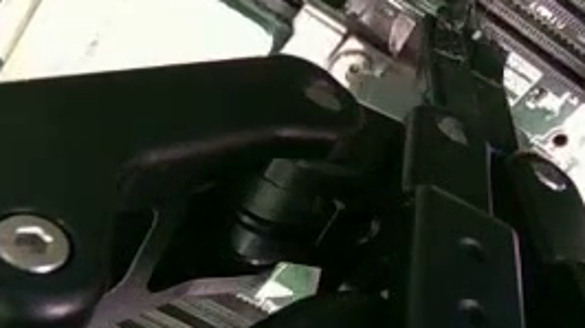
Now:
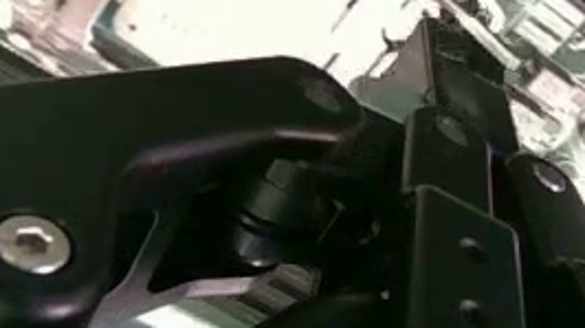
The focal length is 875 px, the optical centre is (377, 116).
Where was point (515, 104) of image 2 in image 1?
hidden
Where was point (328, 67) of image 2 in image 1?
hidden
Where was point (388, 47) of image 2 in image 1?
hidden
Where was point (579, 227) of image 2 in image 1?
on the gripper
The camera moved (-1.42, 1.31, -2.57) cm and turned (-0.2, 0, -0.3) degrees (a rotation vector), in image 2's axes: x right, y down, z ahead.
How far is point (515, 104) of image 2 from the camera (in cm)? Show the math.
Same point in image 1: hidden, so can't triangulate
Estimated depth ≈ 19.9 cm
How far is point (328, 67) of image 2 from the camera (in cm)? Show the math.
Same point in image 1: hidden, so can't triangulate
Estimated depth ≈ 19.4 cm
